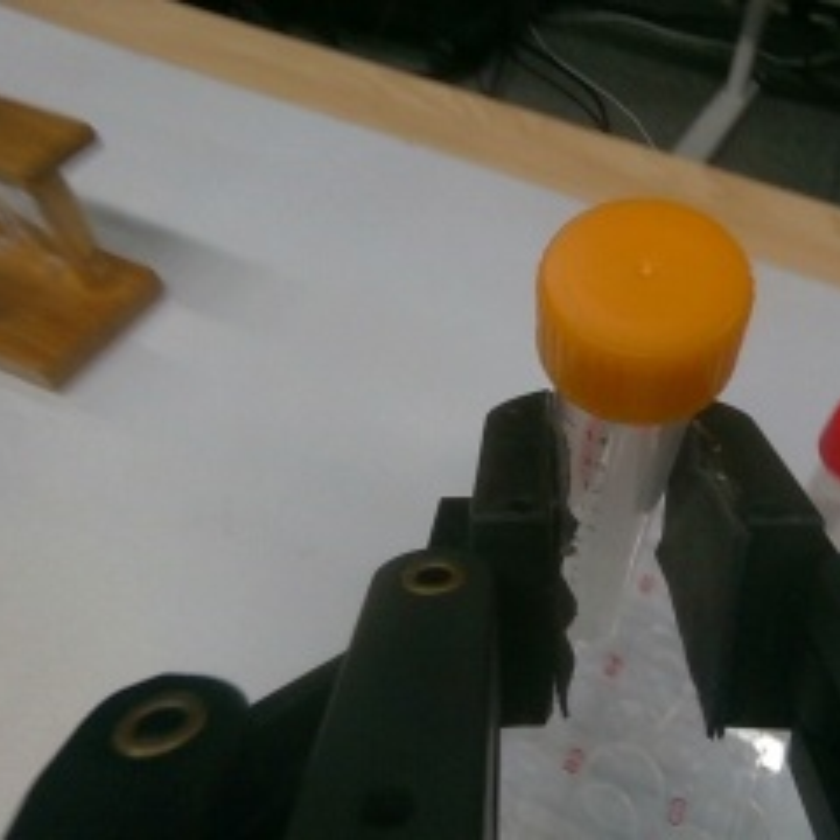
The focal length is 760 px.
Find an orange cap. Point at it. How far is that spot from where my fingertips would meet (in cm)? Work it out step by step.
Where the fingertips would meet: at (597, 463), depth ≈ 11.2 cm
Orange cap: at (645, 271), depth ≈ 5.8 cm
Ahead = object depth - fingertip depth = 5.8 - 11.2 = -5.4 cm
Right of the fingertips ≈ -0.1 cm
Down from the fingertips ≈ -1.8 cm
Distance = √(ahead² + right² + down²) = √((-5.4)² + (-0.1)² + (-1.8)²) = 5.7 cm
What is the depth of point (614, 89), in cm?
167.7
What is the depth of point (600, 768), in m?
0.225
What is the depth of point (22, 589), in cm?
25.8
